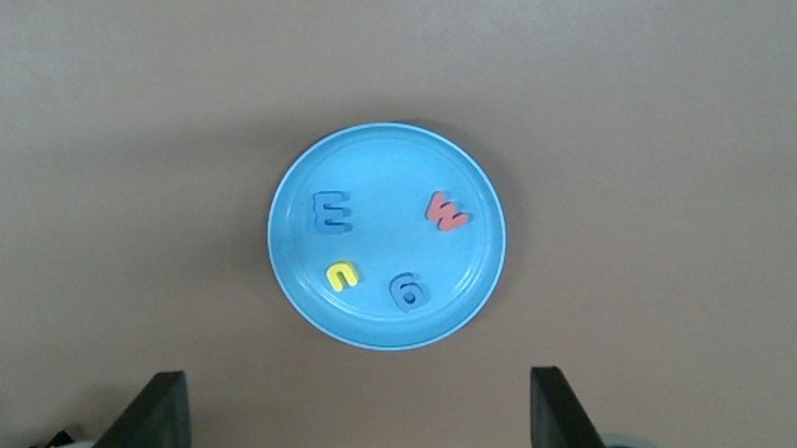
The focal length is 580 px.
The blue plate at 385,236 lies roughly 0.34 metres from the fingertips.
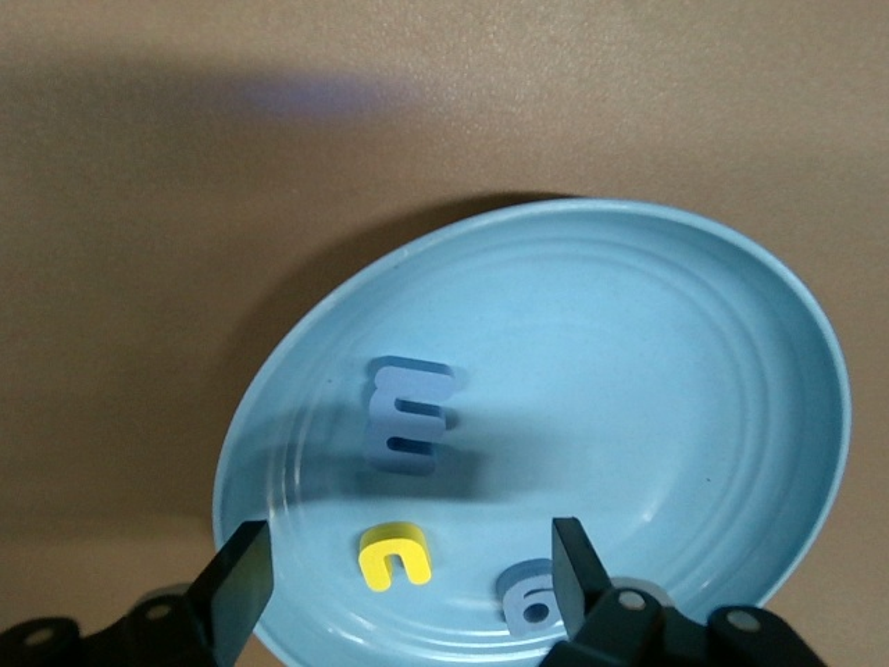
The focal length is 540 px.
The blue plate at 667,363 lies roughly 0.10 metres from the fingertips.
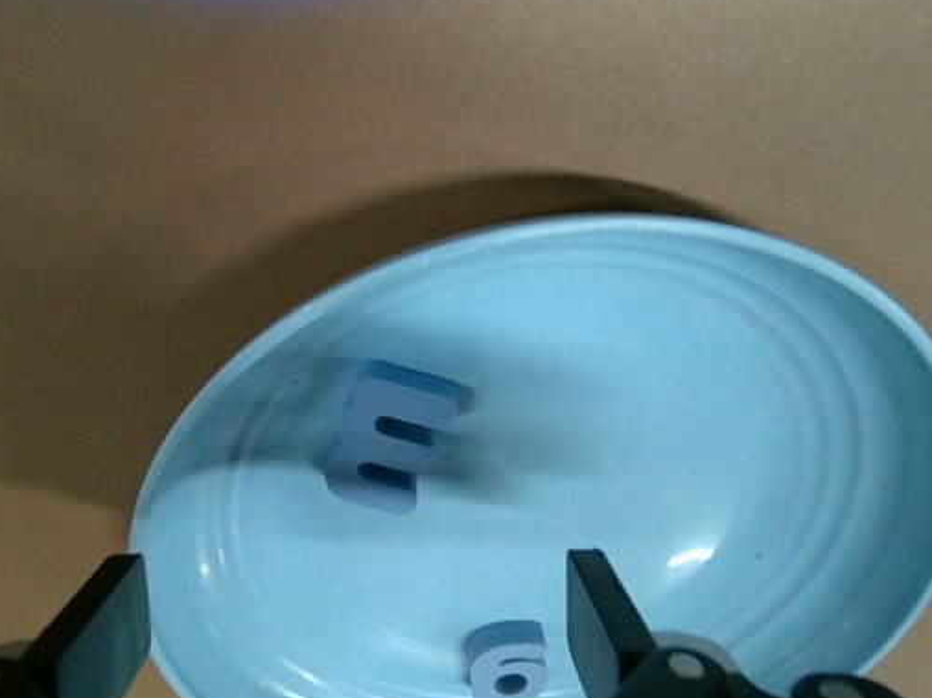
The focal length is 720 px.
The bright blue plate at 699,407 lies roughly 0.09 metres from the fingertips.
